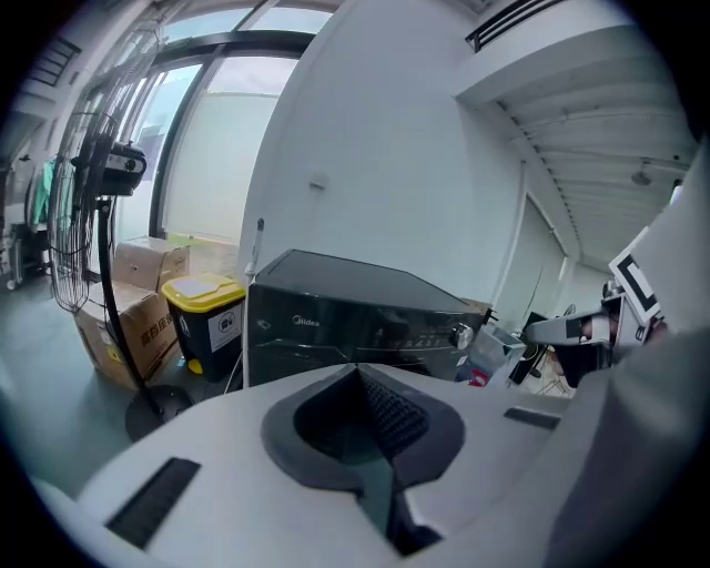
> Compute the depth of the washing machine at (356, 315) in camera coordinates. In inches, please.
about 11.5 inches
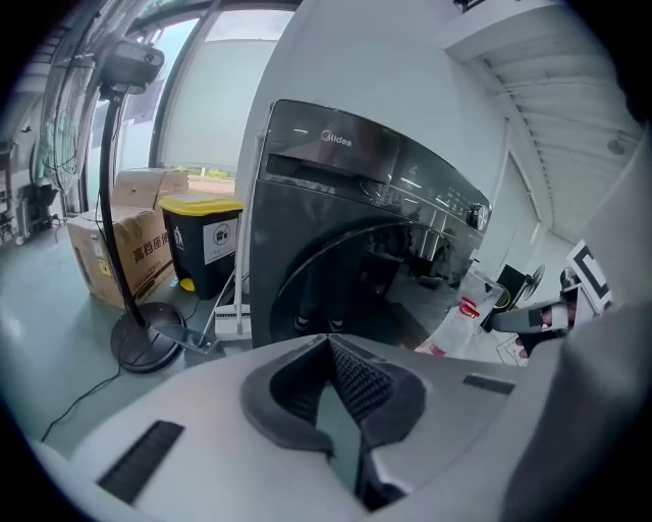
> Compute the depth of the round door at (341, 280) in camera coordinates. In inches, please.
about 10.2 inches
